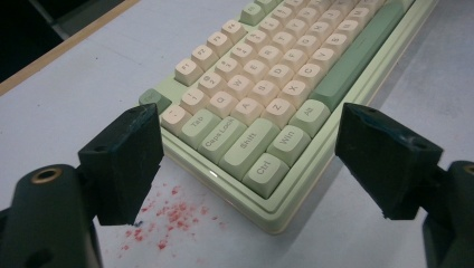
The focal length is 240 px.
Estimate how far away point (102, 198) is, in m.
0.07
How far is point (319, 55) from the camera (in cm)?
17.5
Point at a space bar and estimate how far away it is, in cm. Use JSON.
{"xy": [331, 89], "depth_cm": 15.6}
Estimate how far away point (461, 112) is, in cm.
15.6
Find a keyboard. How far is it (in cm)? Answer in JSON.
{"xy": [299, 58], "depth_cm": 17.8}
